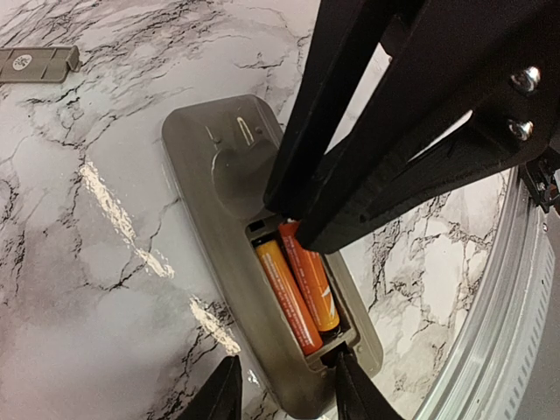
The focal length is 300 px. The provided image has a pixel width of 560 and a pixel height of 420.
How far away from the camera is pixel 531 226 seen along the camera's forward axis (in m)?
0.233

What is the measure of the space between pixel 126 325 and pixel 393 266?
0.126 meters

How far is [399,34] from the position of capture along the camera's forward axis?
66 mm

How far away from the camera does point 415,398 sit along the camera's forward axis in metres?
0.128

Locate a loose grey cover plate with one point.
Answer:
(36,64)

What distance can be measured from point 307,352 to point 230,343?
0.030 m

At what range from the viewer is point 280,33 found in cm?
16.4

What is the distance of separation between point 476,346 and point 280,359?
0.149 meters

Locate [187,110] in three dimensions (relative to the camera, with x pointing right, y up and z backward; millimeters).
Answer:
(-38, 41, -105)

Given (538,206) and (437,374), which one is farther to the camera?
(538,206)

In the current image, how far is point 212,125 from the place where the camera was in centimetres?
10.5

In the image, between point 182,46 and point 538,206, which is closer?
point 182,46

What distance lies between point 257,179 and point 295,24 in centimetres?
13.8

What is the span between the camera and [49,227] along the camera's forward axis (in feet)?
0.293

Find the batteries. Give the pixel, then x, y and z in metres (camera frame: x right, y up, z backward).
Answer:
(297, 289), at (0.004, -0.026, -0.102)

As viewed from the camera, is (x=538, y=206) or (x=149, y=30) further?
(x=538, y=206)

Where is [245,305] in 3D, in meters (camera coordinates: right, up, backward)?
(-0.013, -0.030, -0.095)

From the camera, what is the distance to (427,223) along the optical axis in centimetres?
16.4

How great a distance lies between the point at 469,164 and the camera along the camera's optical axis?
0.070 metres
